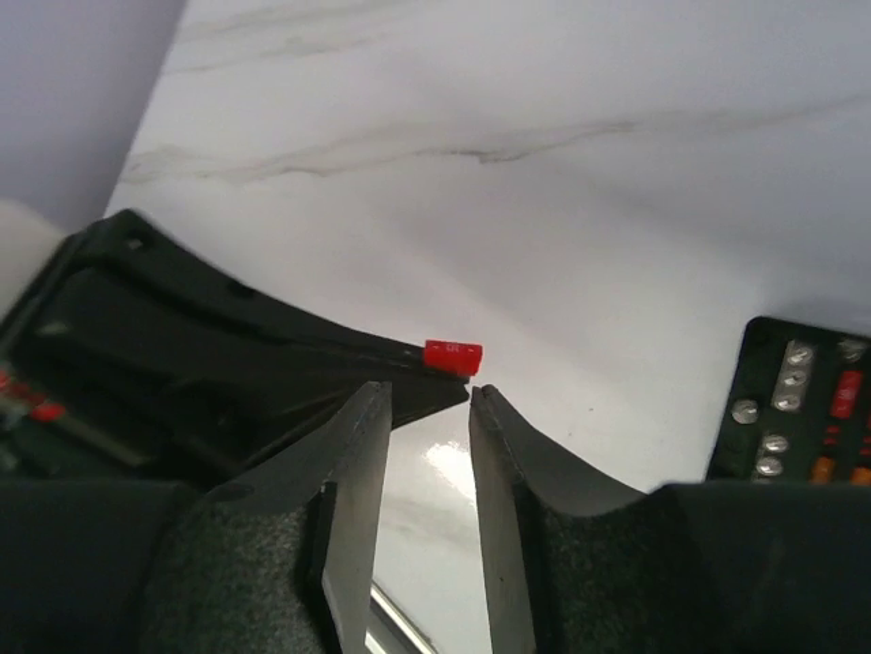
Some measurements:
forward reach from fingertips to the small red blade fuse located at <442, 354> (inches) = 0.9
